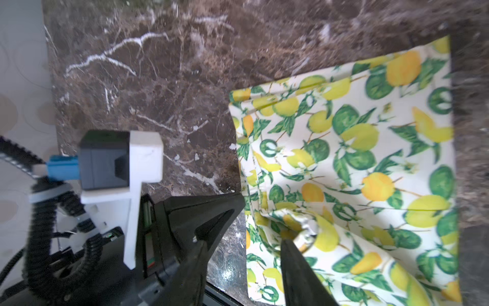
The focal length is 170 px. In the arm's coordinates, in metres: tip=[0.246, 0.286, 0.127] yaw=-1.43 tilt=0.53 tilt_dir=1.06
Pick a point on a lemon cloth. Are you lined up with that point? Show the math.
Lemon cloth: pixel (345, 132)
Where the gripper would land: (283, 190)
Error right in the picture ≈ 0.052 m
Error up in the picture ≈ 0.058 m
Picture right, in the arm's axes = (cos(yaw), sin(yaw)) = (cos(-1.43), sin(-1.43)) = (0.140, -0.990)
Picture up, in the arm's axes = (-sin(yaw), cos(yaw)) = (0.990, 0.140)
Move = error right · picture right + error up · picture up = 0.052 · (0.140, -0.990) + 0.058 · (0.990, 0.140) = (0.065, -0.043) m
Goal = tip + move = (0.246, 0.286) + (0.065, -0.043) = (0.311, 0.243) m
Distance to move = √(0.065² + (-0.043)²) = 0.078 m
Lined up (within 0.02 m)? 0.078 ≥ 0.02, so no
